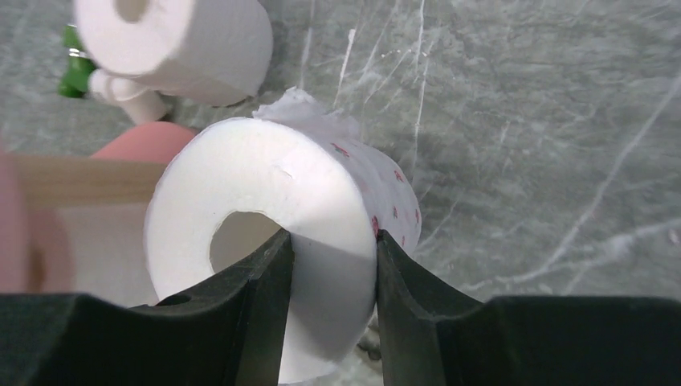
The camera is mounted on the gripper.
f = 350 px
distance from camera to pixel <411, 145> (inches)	11.0
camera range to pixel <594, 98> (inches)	9.4
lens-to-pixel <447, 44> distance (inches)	10.6
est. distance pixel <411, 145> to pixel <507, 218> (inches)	3.6
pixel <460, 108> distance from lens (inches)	10.5
